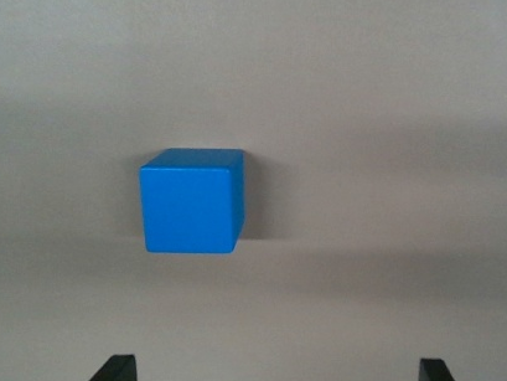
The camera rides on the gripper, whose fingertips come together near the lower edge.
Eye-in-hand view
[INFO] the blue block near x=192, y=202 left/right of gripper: left
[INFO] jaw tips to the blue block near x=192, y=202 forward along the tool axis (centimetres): 9.9
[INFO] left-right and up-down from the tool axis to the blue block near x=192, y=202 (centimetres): left: 5.3; up: 4.5
